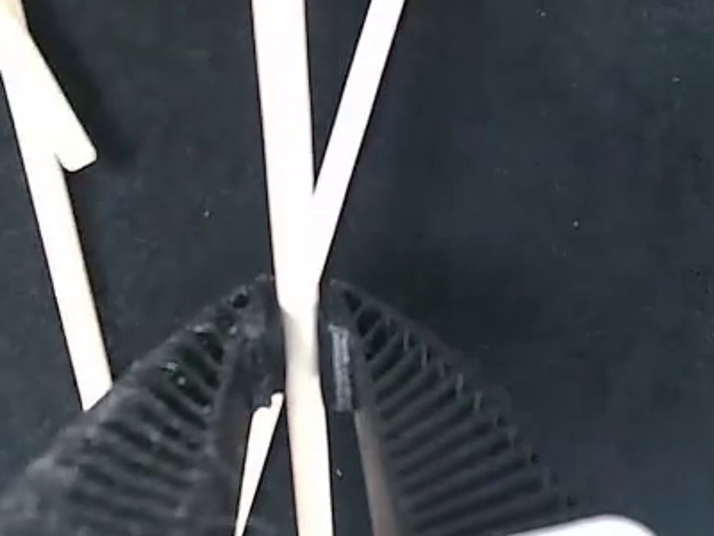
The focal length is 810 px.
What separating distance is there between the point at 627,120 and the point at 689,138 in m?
0.02

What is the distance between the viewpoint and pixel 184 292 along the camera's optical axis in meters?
0.15

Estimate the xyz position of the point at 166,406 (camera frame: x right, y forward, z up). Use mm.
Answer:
(-23, 102, -17)

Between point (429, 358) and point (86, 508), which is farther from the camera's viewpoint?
point (429, 358)

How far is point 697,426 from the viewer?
0.19 meters

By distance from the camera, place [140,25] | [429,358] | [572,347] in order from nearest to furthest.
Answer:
[429,358] < [140,25] < [572,347]

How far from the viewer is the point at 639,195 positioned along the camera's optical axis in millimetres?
175

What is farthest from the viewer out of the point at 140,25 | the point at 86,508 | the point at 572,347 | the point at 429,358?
the point at 572,347

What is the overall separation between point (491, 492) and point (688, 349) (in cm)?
11.2

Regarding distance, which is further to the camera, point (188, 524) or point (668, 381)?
point (668, 381)

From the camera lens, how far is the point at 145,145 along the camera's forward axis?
14.8cm

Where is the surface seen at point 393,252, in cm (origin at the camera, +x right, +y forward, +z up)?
(0.7, 16.4, 0.3)

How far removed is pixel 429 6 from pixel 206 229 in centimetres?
6.2

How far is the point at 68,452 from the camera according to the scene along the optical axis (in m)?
0.09

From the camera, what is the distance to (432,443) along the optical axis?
9.8 centimetres

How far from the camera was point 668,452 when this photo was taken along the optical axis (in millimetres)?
188

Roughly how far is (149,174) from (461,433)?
0.08 meters

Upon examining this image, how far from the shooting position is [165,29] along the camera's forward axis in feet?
0.48

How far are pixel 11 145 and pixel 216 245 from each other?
4.0 centimetres

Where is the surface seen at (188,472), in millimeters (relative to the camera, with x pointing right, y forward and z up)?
(-19, 93, -23)

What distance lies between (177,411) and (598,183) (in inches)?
4.26

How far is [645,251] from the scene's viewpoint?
178mm
